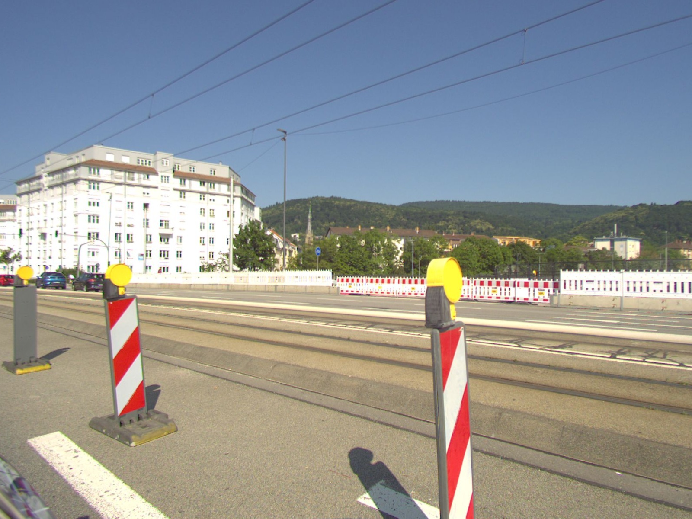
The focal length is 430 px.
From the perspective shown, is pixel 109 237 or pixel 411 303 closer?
pixel 411 303

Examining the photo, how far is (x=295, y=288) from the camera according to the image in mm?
28310

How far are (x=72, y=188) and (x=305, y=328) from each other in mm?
82367

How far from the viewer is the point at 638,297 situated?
1567cm

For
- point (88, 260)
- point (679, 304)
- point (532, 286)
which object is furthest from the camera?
point (88, 260)

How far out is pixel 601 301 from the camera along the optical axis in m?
16.4

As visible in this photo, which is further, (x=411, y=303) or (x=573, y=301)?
(x=411, y=303)

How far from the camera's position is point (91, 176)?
74624 mm

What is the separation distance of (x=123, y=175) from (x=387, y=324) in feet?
265

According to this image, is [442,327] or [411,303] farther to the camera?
[411,303]

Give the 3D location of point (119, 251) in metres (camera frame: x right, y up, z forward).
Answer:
(-40.32, 1.42, 77.05)

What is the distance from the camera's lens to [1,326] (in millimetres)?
11161

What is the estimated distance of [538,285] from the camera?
18.4m

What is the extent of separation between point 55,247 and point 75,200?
1086 centimetres

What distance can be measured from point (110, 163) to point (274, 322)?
82.5 metres

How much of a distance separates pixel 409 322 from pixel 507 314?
5.55 meters

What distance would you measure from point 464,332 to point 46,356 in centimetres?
744

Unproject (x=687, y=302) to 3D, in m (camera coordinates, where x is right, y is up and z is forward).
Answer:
(11.69, -1.41, 14.74)

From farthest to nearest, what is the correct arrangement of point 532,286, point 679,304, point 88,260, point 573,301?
point 88,260, point 532,286, point 573,301, point 679,304

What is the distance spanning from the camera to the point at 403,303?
19.5 meters

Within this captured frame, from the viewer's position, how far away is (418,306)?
59.0 feet

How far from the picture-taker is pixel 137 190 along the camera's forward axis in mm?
78975

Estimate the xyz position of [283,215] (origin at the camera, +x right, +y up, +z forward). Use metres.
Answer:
(-4.94, 3.42, 34.19)
